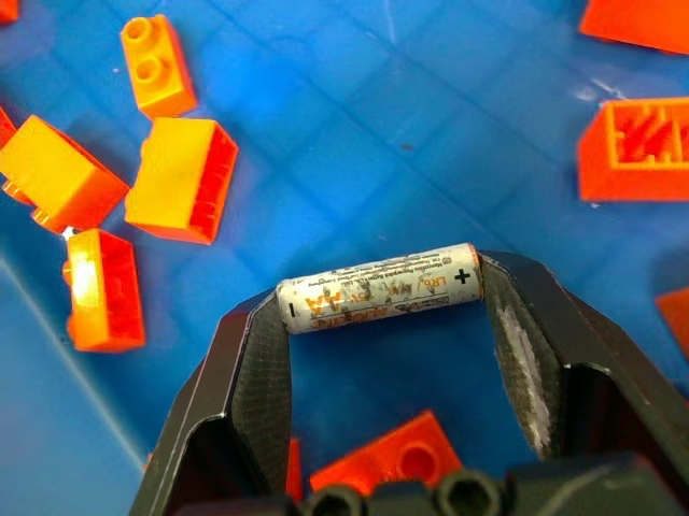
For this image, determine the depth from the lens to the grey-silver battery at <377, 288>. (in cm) Approximately 10.0 cm.
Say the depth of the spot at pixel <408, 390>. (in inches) About 4.1 in from the camera.
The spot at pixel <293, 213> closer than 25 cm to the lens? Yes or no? Yes.
